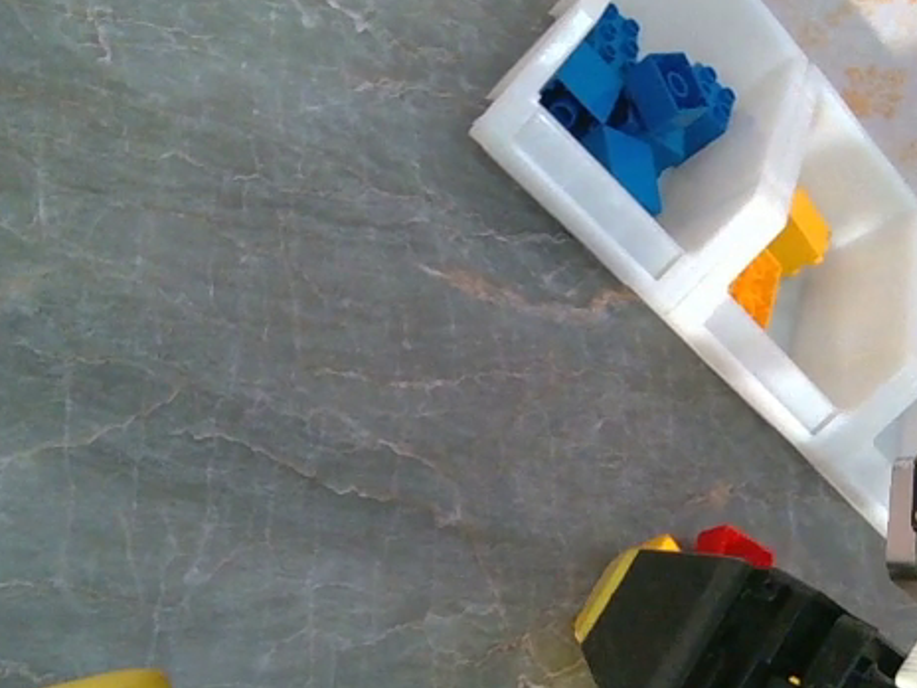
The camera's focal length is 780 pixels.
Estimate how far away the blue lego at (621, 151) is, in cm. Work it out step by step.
Physical span: about 4.3 cm
Endpoints: (594, 124), (659, 188)
Span in the image = sqrt((659 - 594)^2 + (188 - 124)^2) = 91 px
Distance from the camera = focal length * physical span / span in the image = 780 * 4.3 / 91 = 36.9 cm
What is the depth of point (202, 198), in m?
0.265
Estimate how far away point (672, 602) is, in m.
0.223
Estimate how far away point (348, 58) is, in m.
0.325
